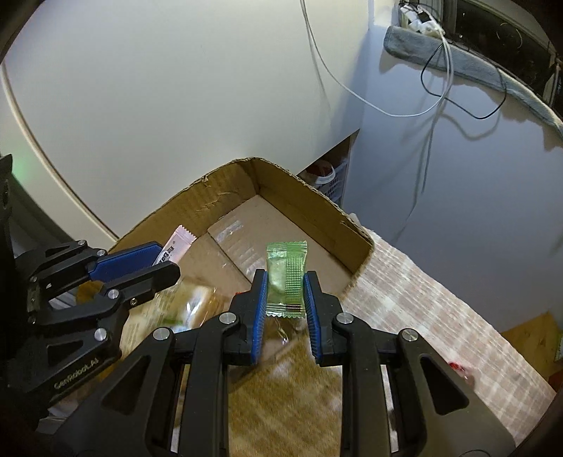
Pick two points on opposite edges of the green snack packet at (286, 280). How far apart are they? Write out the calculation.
Physical size ≈ 5.0 cm
Edge pixels: (286, 241), (286, 318)
Size in pixels = 318 − 241 = 77 px
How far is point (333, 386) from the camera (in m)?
0.143
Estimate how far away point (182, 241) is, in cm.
13.7
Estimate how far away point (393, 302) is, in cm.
17.9
